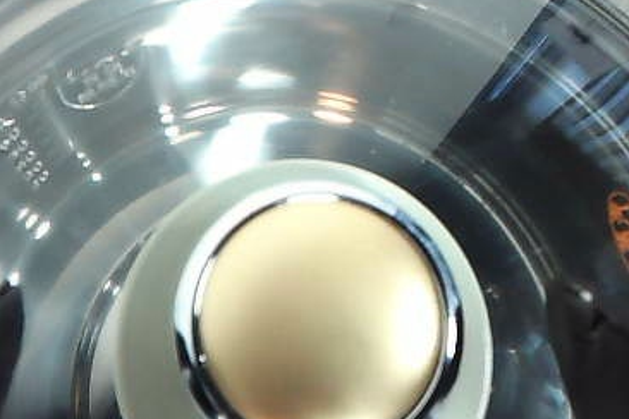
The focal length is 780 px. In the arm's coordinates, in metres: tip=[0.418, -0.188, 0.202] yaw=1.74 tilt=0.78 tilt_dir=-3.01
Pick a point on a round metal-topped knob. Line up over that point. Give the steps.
Round metal-topped knob: at (320, 308)
Where the gripper would land: (285, 302)
Error right in the picture ≈ 0.004 m
Error up in the picture ≈ -0.004 m
Picture right, in the arm's axes = (cos(yaw), sin(yaw)) = (cos(1.74), sin(1.74)) = (-0.168, 0.986)
Picture up, in the arm's axes = (-sin(yaw), cos(yaw)) = (-0.986, -0.168)
Move = error right · picture right + error up · picture up = 0.004 · (-0.168, 0.986) + (-0.004) · (-0.986, -0.168) = (0.003, 0.005) m
Goal = tip + move = (0.418, -0.188) + (0.003, 0.005) = (0.421, -0.183) m
Length of the move = √(0.003² + 0.005²) = 0.006 m
Lined up before the move (within 0.02 m)? 0.006 < 0.02, so yes
